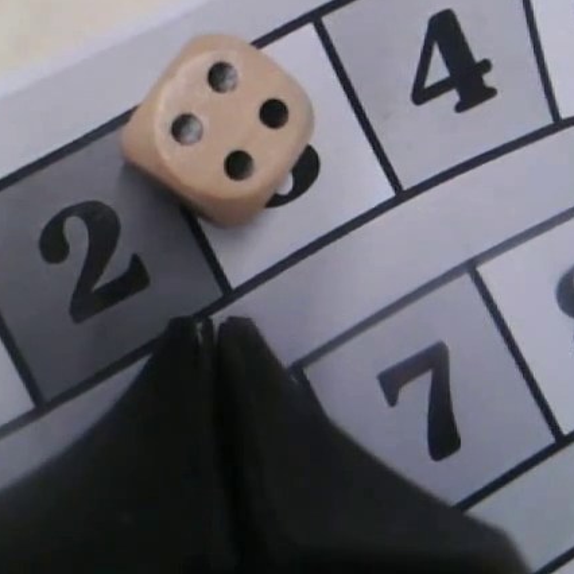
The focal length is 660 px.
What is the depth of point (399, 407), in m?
0.147
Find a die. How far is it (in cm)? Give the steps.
Pixel: (218, 132)
Opposite edges: (175, 192), (271, 60)
Apparent span = sqrt((271 - 175)^2 + (192 - 60)^2) = 163 px
Physical span ≈ 2.9 cm
Distance = focal length * physical span / apparent span = 660 * 2.9 / 163 = 11.7 cm
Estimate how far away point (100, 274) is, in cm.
14.2
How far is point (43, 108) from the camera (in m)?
0.142
